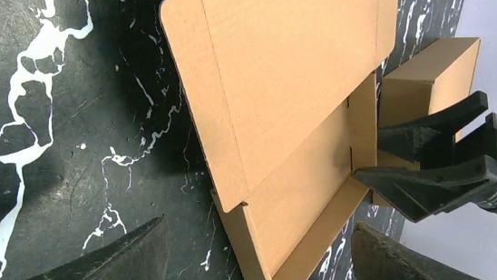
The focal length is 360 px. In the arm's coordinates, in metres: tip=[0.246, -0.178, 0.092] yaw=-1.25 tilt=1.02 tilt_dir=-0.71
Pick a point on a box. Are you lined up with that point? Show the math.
Box: pixel (278, 43)
Where the gripper would land if it went straight down: (141, 181)
Gap right in the image ≈ 0.072 m
Gap up in the image ≈ 0.068 m
Image right, in the arm's axes = (cos(yaw), sin(yaw)) = (cos(-1.25), sin(-1.25)) = (0.315, -0.949)
Image up, in the arm's axes = (-sin(yaw), cos(yaw)) = (0.949, 0.315)
Move = gap right × image right + gap up × image up = 0.072 × (0.315, -0.949) + 0.068 × (0.949, 0.315) = (0.087, -0.047) m
Goal = tip + move = (0.246, -0.178) + (0.087, -0.047) = (0.333, -0.225) m
Distance to move = √(0.087² + (-0.047)²) = 0.099 m
Lined up (within 0.02 m)? 0.099 ≥ 0.02, so no
